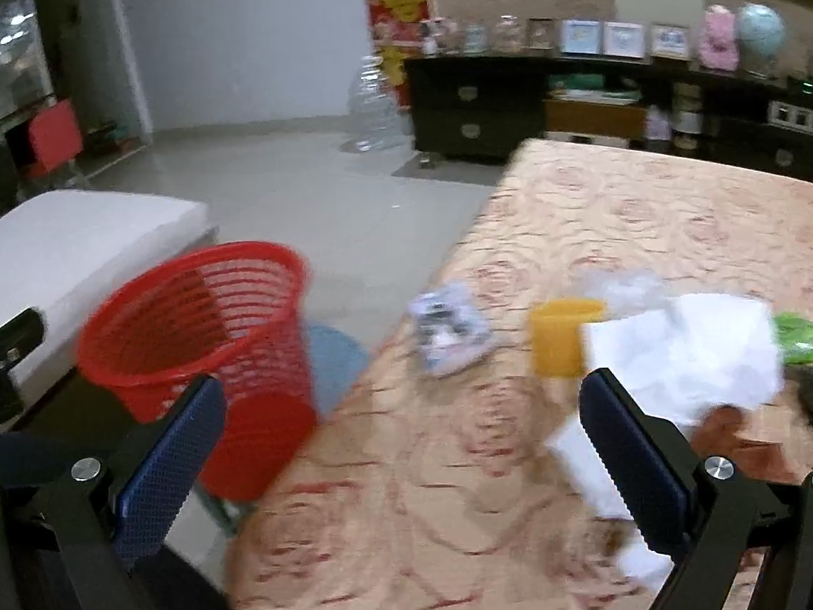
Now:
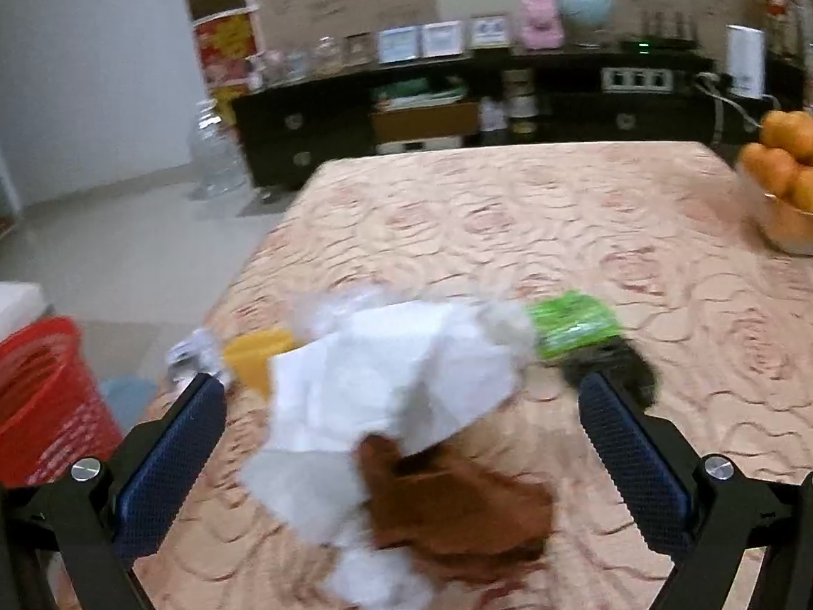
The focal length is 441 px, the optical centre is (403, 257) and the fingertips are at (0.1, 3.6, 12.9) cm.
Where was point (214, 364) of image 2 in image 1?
[479, 323]
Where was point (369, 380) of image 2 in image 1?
[702, 357]
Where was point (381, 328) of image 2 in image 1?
[706, 312]
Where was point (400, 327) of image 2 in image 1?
[723, 314]
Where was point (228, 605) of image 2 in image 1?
[488, 581]
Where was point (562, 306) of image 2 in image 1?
[785, 323]
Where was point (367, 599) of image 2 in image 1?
[641, 573]
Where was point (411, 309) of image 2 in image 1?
[729, 301]
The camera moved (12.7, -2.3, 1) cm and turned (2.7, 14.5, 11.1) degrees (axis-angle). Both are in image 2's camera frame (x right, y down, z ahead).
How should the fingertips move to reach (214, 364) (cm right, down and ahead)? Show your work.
Match in image 1: (479, 323)
Lens distortion: too large to triangulate
Depth ~ 31.5 cm
Right of the camera ~ -14.7 cm
Down from the camera ~ 8.4 cm
Offset = (right, down, depth) - fingertips = (-14.7, 8.4, 31.5) - (0.1, 3.6, 12.9) = (-14.8, 4.8, 18.6) cm
Between the fingers? no
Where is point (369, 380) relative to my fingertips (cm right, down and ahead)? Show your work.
Match in image 1: (702, 357)
Lens distortion: too large to triangulate
Depth ~ 20.3 cm
Right of the camera = (x - centre x) * depth / focal length = (369 - 403) * 20.3 / 441 = -1.6 cm
Down from the camera = (y - centre y) * depth / focal length = (380 - 257) * 20.3 / 441 = 5.7 cm
Offset = (right, down, depth) - fingertips = (-1.6, 5.7, 20.3) - (0.1, 3.6, 12.9) = (-1.7, 2.1, 7.4) cm
Between the fingers? no
